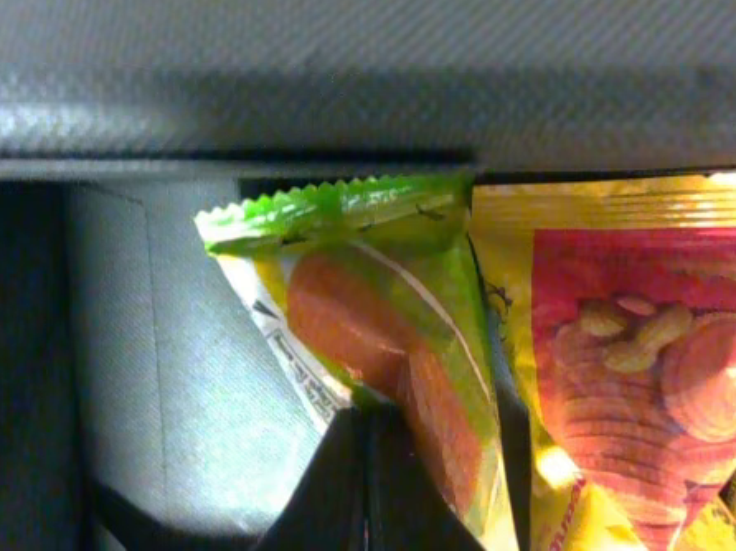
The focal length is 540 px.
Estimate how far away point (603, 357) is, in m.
0.09
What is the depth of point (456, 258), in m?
0.10
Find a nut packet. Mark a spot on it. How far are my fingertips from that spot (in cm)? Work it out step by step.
Where the fingertips would meet: pixel (357, 447), depth ~ 9.5 cm
Nut packet: pixel (662, 276), depth ~ 9.0 cm
Ahead = object depth - fingertip depth = 9.0 - 9.5 = -0.5 cm
Right of the fingertips ~ 5.2 cm
Down from the fingertips ~ -3.1 cm
Total distance = sqrt(ahead**2 + right**2 + down**2) = sqrt((-0.5)**2 + 5.2**2 + (-3.1)**2) = 6.1 cm
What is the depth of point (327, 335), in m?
0.10
